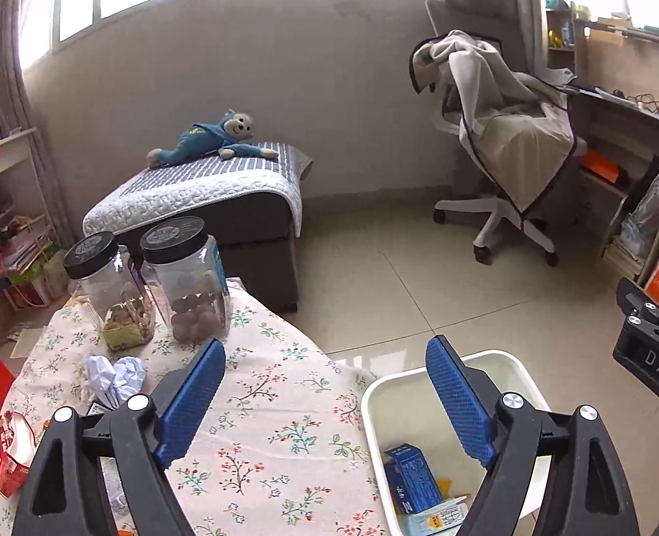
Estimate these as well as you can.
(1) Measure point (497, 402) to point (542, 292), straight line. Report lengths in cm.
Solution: 98.2
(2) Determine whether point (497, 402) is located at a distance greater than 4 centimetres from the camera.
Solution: Yes.
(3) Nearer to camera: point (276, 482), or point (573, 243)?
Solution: point (276, 482)
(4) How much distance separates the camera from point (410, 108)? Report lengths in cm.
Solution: 110.6
